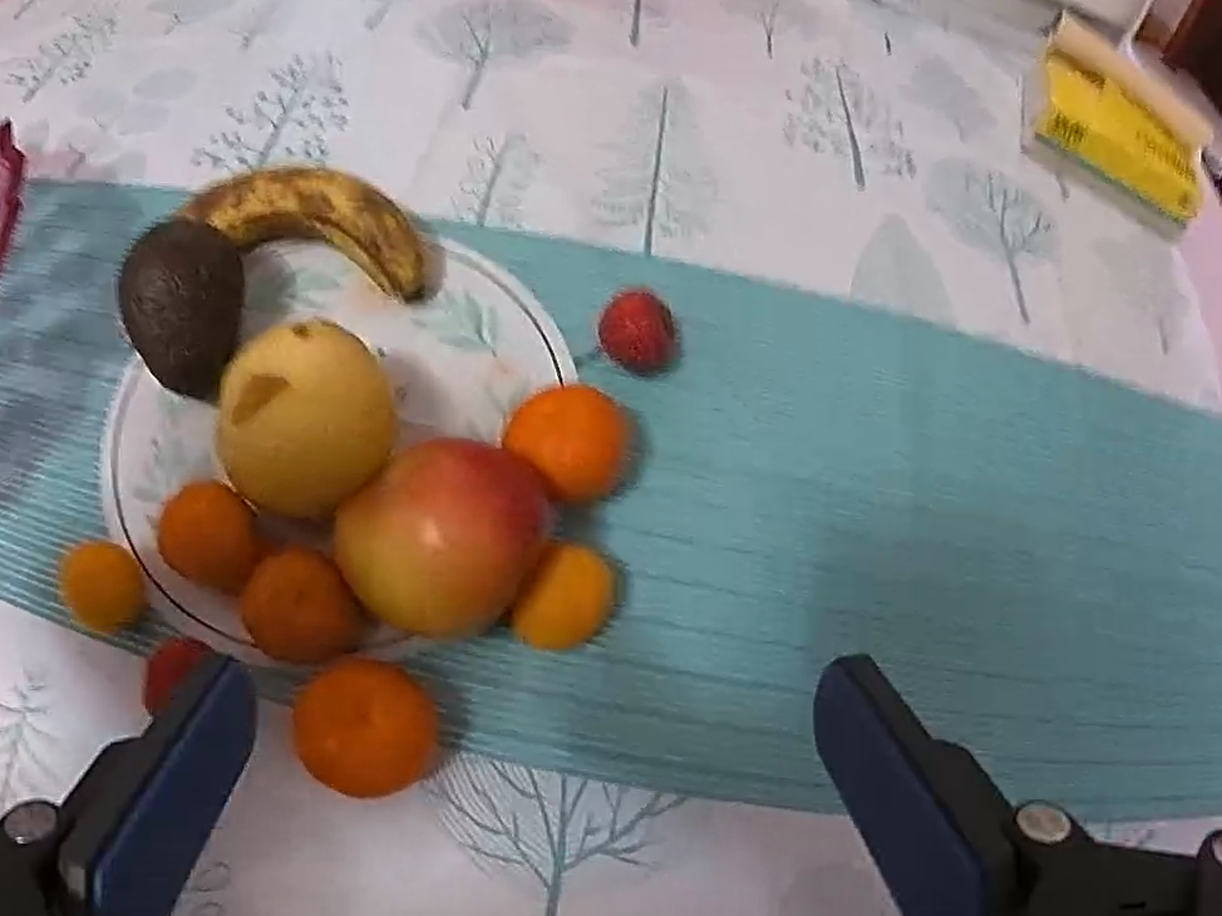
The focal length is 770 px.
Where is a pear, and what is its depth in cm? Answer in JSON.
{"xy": [308, 418], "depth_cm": 24.6}
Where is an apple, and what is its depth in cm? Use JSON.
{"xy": [437, 531], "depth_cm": 22.2}
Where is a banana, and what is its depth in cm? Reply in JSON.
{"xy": [331, 218], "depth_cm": 32.5}
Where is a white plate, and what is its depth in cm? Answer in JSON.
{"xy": [518, 326], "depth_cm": 32.9}
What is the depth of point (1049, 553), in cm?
28.6
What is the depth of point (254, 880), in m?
0.223
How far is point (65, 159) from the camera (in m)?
0.382
